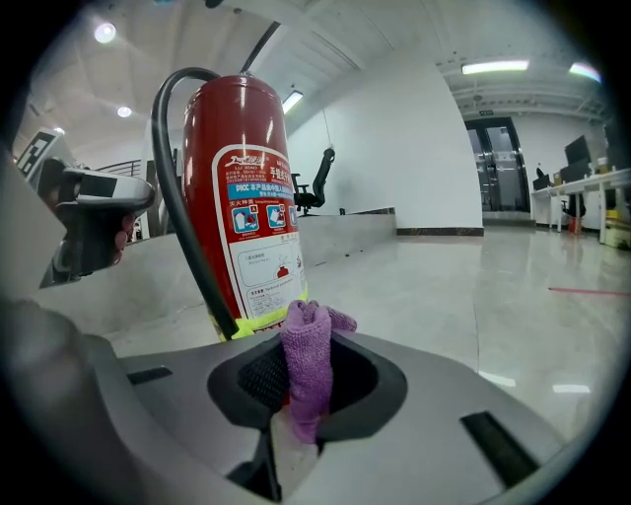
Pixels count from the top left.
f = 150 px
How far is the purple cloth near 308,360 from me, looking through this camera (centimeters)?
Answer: Roughly 7.2cm.
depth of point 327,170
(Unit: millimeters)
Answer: Its depth is about 1988mm.
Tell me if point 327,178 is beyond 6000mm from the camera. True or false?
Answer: false
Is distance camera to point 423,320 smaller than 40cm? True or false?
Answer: true
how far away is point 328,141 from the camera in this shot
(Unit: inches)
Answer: It's roughly 85.1in from the lens.
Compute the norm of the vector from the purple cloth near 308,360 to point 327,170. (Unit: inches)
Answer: About 91.3in, straight-line.
